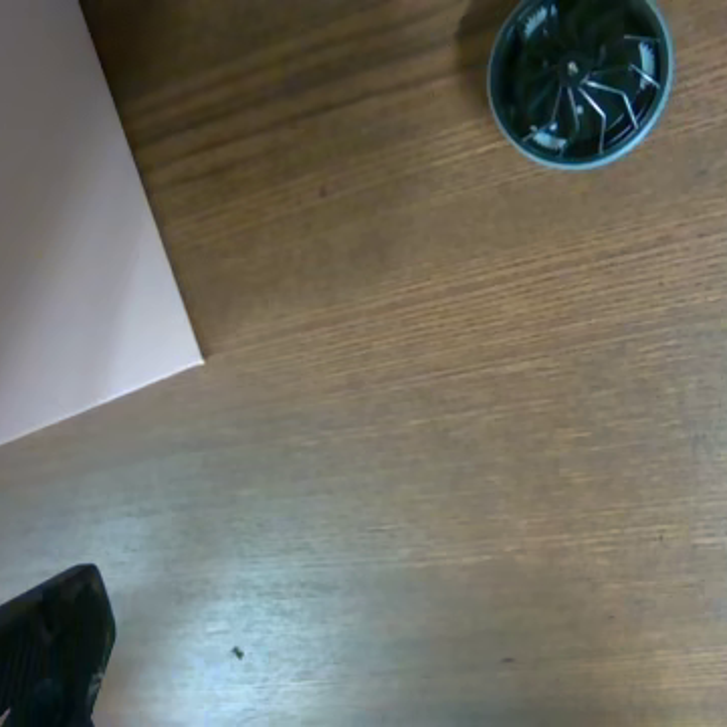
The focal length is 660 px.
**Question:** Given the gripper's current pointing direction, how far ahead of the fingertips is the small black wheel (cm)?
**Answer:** around 12.9 cm

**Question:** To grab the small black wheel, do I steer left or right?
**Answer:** right

